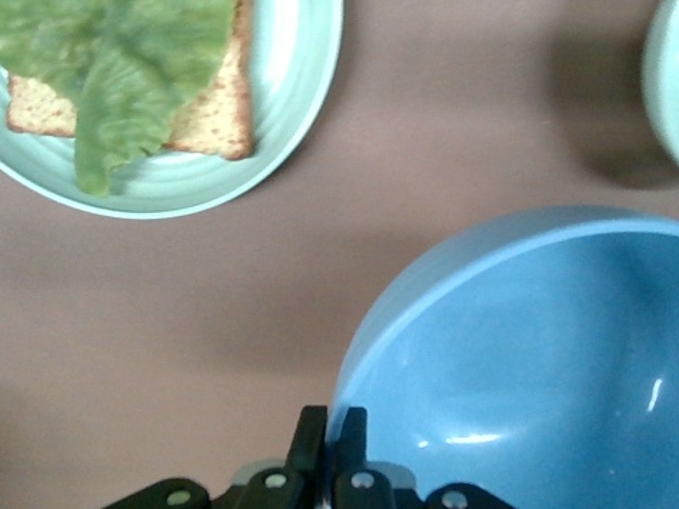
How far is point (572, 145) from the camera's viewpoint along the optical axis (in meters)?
0.282

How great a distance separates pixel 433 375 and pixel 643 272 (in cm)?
7.6

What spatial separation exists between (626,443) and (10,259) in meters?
0.323

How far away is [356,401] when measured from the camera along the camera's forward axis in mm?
175

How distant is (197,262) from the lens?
1.041ft

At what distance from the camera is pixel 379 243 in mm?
307

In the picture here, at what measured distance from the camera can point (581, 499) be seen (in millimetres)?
187

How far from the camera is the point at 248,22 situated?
0.253 m

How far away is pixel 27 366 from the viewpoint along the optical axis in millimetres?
349

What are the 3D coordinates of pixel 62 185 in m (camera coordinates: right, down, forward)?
(-0.138, -0.035, 0.282)

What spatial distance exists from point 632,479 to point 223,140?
0.218m

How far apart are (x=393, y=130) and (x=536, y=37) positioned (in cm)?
8.3

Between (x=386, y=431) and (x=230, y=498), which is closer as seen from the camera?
(x=230, y=498)

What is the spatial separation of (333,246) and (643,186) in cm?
17.1

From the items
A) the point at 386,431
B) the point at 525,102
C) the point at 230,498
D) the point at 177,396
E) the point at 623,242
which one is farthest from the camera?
the point at 177,396

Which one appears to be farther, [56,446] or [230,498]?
[56,446]

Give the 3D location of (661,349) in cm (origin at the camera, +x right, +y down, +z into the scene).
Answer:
(10.5, 3.1, 17.5)

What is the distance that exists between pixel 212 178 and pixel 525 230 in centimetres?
19.3

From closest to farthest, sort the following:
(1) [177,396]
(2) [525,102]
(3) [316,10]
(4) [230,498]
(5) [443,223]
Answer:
(4) [230,498] → (3) [316,10] → (2) [525,102] → (5) [443,223] → (1) [177,396]

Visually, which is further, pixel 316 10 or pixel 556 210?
pixel 316 10

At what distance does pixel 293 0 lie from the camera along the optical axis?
255 millimetres

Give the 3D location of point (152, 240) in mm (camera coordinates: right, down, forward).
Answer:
(-104, -8, 314)

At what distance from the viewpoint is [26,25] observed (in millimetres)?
245
